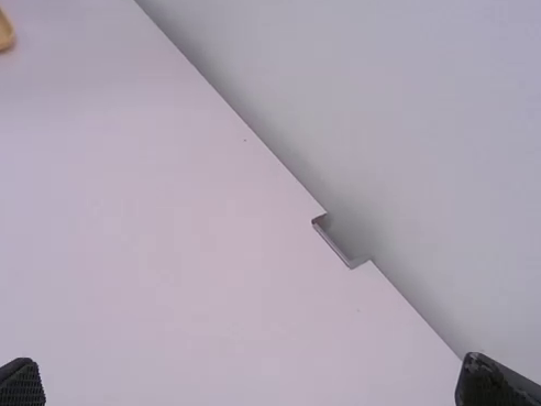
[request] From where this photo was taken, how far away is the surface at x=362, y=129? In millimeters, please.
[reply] From the viewpoint of this photo, the surface at x=362, y=129 is 437 mm away.
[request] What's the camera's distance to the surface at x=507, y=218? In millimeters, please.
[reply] The z-distance from the camera to the surface at x=507, y=218 is 356 mm.
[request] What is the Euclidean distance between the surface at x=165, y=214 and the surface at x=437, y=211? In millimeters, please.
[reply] Going straight from the surface at x=165, y=214 to the surface at x=437, y=211 covers 246 mm.
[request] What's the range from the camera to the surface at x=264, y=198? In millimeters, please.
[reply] In camera coordinates, the surface at x=264, y=198 has a depth of 446 mm.
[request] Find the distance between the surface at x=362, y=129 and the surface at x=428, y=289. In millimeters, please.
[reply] Taking depth into account, the surface at x=362, y=129 and the surface at x=428, y=289 are 170 mm apart.
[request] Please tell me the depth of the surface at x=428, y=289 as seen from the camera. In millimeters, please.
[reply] As far as I can tell, the surface at x=428, y=289 is 423 mm from the camera.
